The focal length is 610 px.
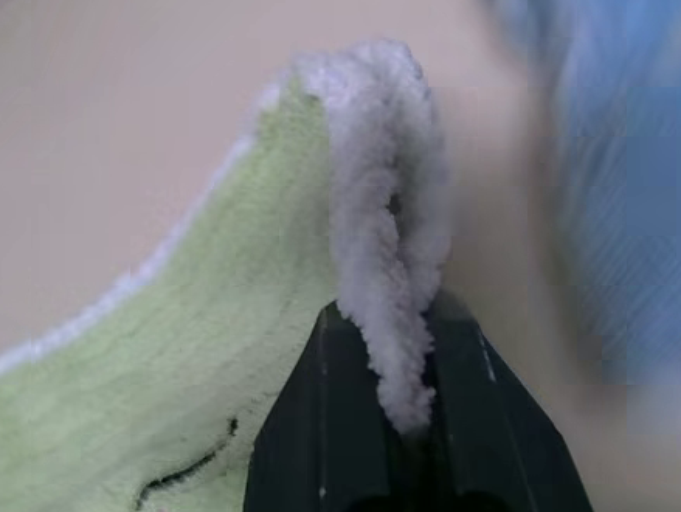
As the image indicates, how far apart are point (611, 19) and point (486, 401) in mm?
105

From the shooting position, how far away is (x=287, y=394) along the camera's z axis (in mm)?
69

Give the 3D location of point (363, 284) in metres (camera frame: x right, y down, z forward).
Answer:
(0.003, 0.004, 0.076)

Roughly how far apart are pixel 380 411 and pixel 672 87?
0.101 meters

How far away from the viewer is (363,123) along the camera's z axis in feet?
0.290

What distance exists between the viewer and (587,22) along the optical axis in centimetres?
13.6

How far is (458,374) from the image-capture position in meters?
0.068

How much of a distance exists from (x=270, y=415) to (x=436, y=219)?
4.2 centimetres

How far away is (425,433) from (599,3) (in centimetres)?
11.2

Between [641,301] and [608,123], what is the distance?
38mm

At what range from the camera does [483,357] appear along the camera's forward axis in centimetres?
7.1

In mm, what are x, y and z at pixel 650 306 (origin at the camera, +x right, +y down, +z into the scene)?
(59, 10, 117)

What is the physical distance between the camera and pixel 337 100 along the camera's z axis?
92 millimetres

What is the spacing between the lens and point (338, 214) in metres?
0.082

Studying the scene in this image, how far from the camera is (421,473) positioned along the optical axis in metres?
0.067

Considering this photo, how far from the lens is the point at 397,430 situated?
0.067 m

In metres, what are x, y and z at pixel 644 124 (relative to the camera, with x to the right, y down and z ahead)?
(0.062, -0.027, 0.125)

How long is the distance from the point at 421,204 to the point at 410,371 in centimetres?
3.2
